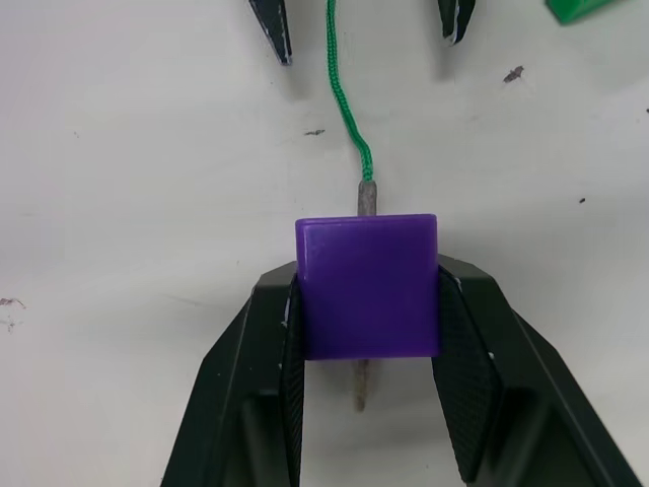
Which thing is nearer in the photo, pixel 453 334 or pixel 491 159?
pixel 453 334

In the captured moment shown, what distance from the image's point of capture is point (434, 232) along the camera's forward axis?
8.0 cm

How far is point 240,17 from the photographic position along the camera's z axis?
0.123 m

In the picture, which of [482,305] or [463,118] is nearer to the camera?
[482,305]

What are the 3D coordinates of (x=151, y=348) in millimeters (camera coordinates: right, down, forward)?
(-46, 29, 104)

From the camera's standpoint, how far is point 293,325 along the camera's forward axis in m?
0.073

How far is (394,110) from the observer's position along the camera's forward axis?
0.116 metres

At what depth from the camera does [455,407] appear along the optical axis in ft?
0.248

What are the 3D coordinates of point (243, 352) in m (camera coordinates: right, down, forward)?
(-0.013, 0.018, 0.064)

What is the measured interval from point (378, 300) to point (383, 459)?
0.121 ft

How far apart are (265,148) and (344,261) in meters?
0.051

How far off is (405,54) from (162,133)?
0.076 metres

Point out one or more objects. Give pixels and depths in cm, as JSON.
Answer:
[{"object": "purple block", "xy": [369, 287], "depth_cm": 7.9}]

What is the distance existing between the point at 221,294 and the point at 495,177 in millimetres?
83

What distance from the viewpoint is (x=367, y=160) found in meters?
0.112

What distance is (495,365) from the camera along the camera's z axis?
60 millimetres

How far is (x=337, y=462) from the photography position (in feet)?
0.290
